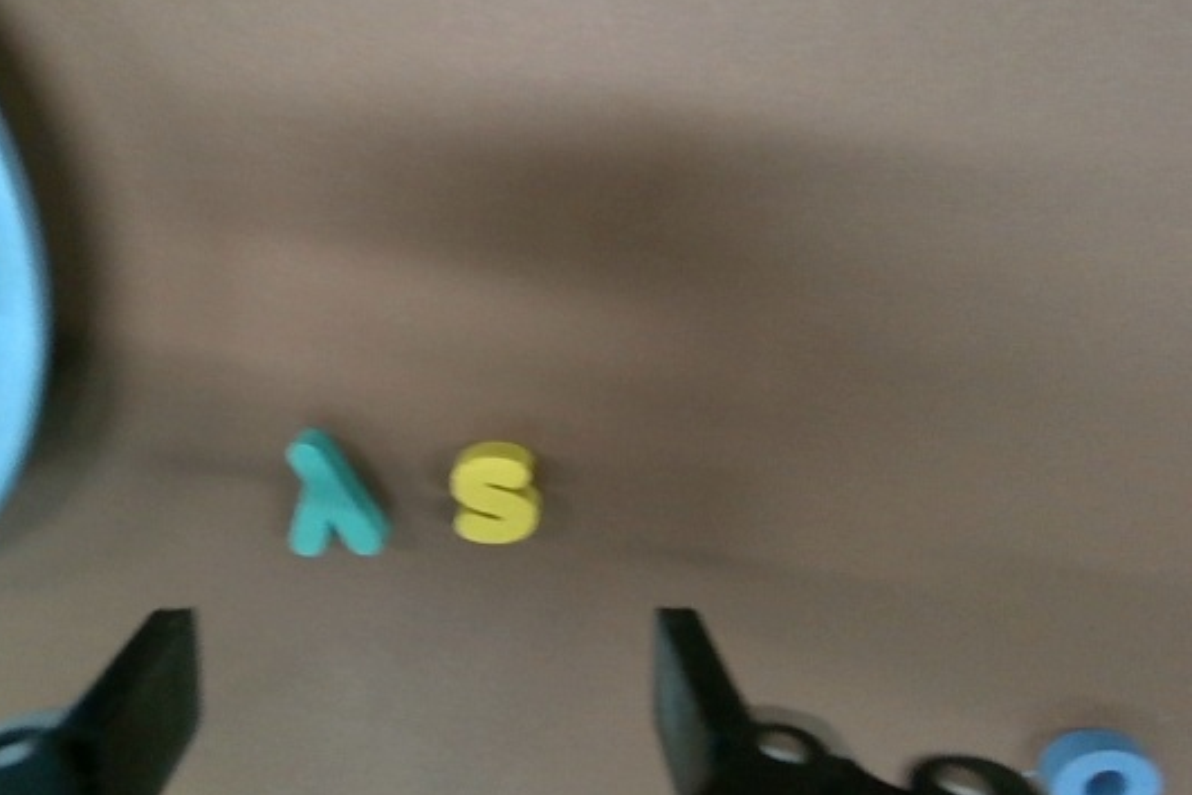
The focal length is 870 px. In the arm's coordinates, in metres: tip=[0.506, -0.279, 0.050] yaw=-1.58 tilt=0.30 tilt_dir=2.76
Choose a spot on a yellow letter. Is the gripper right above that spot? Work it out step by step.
Yellow letter: pixel (490, 481)
Where the gripper would land: (461, 487)
Gap right in the image ≈ 0.007 m
Gap up in the image ≈ 0.002 m
Image right, in the arm's axes = (cos(yaw), sin(yaw)) = (cos(-1.58), sin(-1.58)) = (-0.009, -1.000)
Image up, in the arm's axes = (-sin(yaw), cos(yaw)) = (1.000, -0.009)
Move = gap right × image right + gap up × image up = 0.007 × (-0.009, -1.000) + 0.002 × (1.000, -0.009) = (0.002, -0.007) m
Goal = tip + move = (0.506, -0.279) + (0.002, -0.007) = (0.508, -0.286) m
Distance to move = √(0.002² + (-0.007)²) = 0.007 m
Lined up (within 0.02 m)? 0.007 < 0.02, so yes
